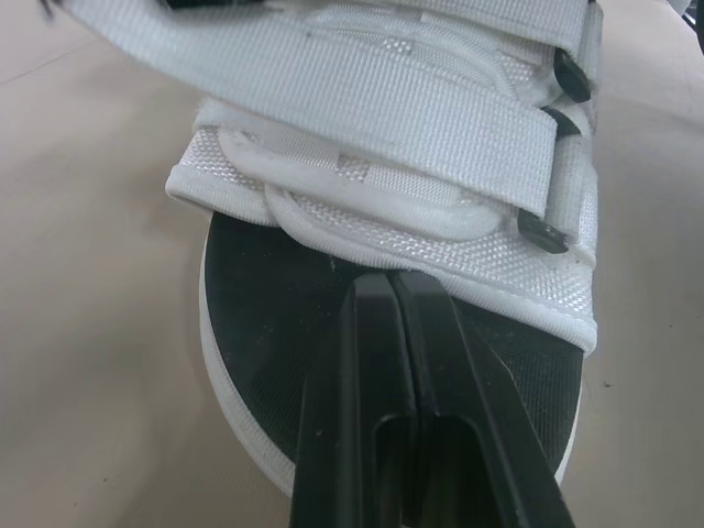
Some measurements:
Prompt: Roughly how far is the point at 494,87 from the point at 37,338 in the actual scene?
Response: They're about 12.4 centimetres apart.

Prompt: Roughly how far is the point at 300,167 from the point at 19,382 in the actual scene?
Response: They're about 7.9 centimetres apart.

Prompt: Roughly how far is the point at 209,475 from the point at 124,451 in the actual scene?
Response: They're about 1.9 centimetres apart.

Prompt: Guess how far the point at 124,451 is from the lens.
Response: Roughly 8.8 centimetres.

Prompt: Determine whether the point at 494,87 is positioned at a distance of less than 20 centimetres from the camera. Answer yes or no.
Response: Yes

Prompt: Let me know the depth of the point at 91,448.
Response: Close to 8.8 centimetres.

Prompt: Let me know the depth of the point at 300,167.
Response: Its depth is about 9.5 centimetres.

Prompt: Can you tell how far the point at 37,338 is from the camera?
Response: 10.3 centimetres, roughly.

